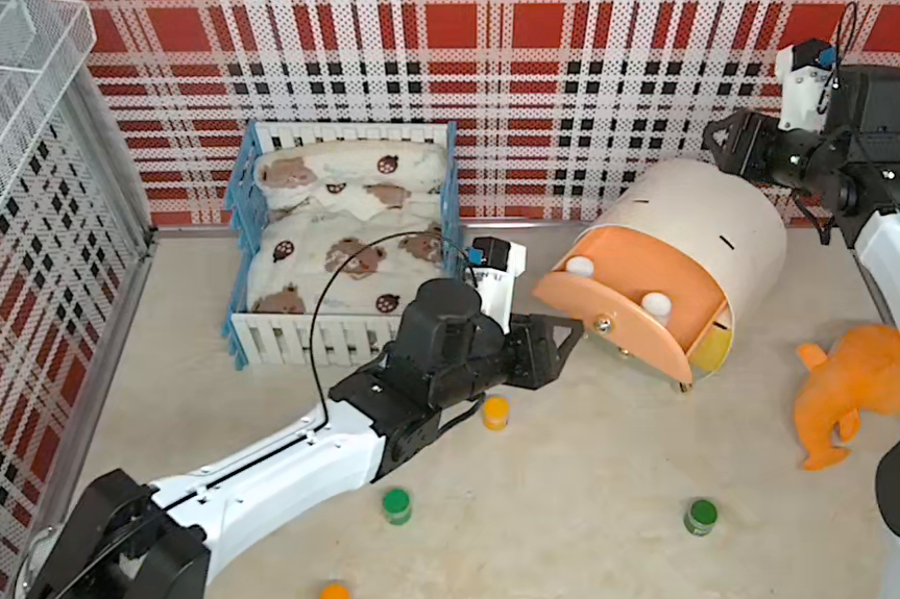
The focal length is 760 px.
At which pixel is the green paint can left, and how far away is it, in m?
(396, 505), 0.901 m
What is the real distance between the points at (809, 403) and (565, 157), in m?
0.508
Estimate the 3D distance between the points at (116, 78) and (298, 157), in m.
0.289
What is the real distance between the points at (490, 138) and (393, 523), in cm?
59.0
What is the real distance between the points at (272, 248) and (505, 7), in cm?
45.9
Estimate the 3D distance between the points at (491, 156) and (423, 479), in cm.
52.7
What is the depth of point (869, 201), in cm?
62.7
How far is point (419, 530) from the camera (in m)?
0.921
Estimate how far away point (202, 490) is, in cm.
49.1
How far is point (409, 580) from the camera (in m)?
0.879
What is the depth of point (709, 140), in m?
0.848
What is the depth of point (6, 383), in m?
0.932
